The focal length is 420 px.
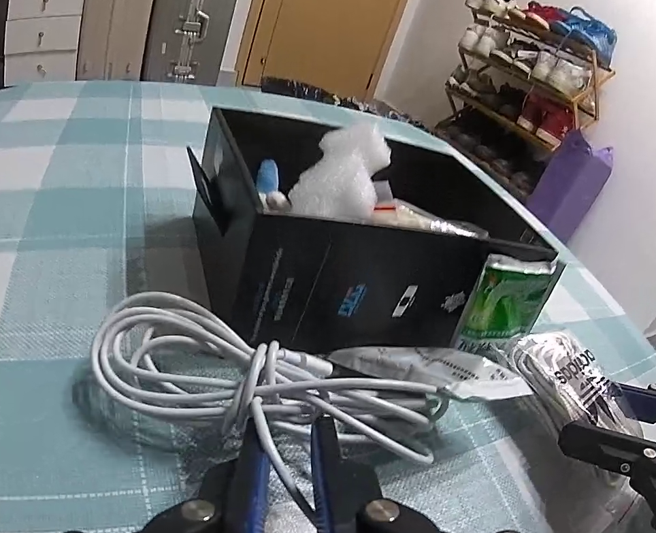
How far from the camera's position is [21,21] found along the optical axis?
1161 millimetres

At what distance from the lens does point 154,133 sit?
34.6 centimetres

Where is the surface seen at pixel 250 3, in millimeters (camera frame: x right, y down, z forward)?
(-385, -1477, 1965)

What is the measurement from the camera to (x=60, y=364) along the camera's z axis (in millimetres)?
140

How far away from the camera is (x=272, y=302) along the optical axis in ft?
0.520

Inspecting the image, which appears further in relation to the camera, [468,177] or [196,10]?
[196,10]

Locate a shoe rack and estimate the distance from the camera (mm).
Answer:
(533,73), 1332 mm

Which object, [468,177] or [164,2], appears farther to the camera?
[164,2]

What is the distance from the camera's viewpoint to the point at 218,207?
18.6 cm

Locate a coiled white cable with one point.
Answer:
[173, 359]

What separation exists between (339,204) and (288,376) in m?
0.092

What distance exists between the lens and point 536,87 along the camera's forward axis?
4.582ft

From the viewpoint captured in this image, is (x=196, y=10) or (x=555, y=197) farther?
(x=196, y=10)

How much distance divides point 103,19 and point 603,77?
6.532ft

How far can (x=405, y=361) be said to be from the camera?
16.7 cm

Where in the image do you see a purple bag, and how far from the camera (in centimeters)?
(574, 182), 126.1 centimeters

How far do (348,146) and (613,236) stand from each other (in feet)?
5.142

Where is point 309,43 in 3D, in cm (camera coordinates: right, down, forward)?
(-8.5, -134.4, 226.0)

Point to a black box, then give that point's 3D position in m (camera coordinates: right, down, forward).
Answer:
(329, 278), at (0.001, 0.004, 0.159)

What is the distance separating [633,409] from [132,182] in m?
0.351

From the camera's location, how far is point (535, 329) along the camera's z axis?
28.7 centimetres
